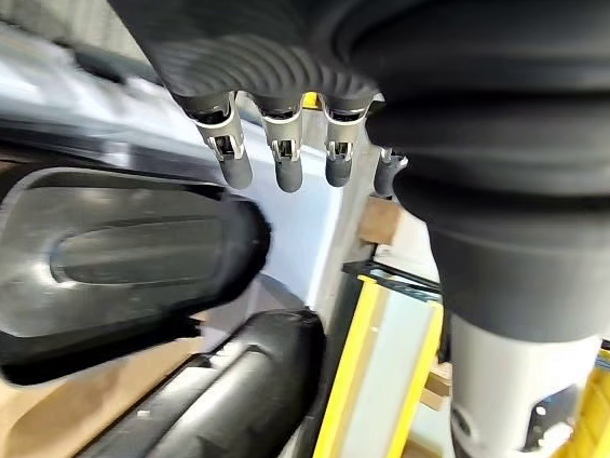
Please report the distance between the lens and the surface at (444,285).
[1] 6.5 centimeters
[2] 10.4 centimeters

[1] 6.5 centimeters

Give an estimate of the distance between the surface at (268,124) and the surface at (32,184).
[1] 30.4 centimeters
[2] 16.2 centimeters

[2] 16.2 centimeters

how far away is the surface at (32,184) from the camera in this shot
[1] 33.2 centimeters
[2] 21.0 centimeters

[2] 21.0 centimeters

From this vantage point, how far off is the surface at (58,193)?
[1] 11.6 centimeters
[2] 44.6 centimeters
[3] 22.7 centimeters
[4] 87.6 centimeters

[3] 22.7 centimeters

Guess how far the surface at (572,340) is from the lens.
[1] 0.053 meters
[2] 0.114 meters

[1] 0.053 meters

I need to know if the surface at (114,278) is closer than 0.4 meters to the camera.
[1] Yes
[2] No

[1] Yes

